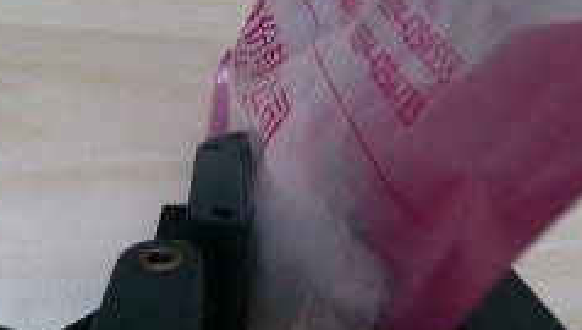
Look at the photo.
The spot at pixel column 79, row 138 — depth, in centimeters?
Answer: 16 cm
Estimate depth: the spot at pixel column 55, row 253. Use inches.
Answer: 5 in
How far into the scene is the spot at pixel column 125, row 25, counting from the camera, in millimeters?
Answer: 198 mm
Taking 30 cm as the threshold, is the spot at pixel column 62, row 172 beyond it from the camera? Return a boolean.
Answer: false
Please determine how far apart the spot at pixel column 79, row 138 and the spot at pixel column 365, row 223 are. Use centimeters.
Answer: 12 cm
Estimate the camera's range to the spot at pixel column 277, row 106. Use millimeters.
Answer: 90 mm
